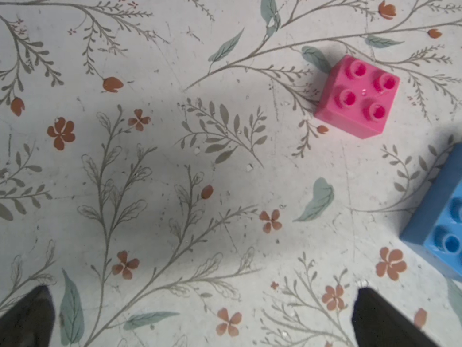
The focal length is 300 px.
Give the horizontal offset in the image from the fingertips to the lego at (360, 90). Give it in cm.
8.1 centimetres right
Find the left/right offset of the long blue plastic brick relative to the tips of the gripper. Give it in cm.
12.4 centimetres right
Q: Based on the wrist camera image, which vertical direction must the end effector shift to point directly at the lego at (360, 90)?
up
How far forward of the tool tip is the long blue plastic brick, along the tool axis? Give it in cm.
5.0 centimetres
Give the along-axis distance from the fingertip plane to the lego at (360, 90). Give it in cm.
8.9 centimetres
